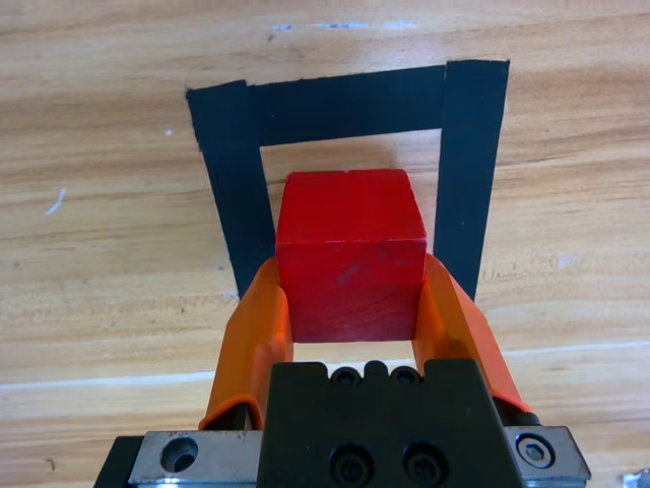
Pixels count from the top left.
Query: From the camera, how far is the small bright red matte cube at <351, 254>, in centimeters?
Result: about 10.4 centimeters
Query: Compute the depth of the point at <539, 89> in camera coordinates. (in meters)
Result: about 0.128 meters
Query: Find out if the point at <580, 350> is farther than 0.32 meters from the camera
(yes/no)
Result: no
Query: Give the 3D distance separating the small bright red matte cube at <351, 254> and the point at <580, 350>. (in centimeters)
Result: about 15.2 centimeters
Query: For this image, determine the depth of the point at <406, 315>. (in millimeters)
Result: about 116 millimeters
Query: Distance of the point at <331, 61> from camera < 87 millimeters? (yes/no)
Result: no
